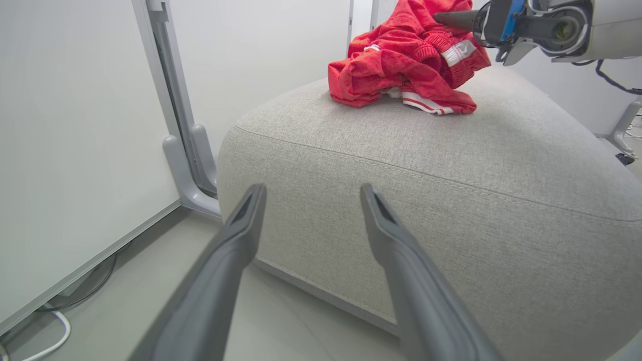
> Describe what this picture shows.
A robot arm reaches toward a crumpled red garment on a grey fabric seat, with another gripper's two dark fingers in the foreground and white panels behind.
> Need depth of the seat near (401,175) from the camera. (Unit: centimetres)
Approximately 26.0 cm
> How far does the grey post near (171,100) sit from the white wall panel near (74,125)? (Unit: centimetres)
Approximately 19.6 cm
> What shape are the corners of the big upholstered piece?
Rounded
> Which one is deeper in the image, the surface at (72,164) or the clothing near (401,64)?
The surface at (72,164)
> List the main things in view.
Red garment, grey upholstered seat, robot arm, gripper fingers, white panels, cables, floor
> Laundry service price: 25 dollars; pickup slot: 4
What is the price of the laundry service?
The laundry service costs 25 dollars.
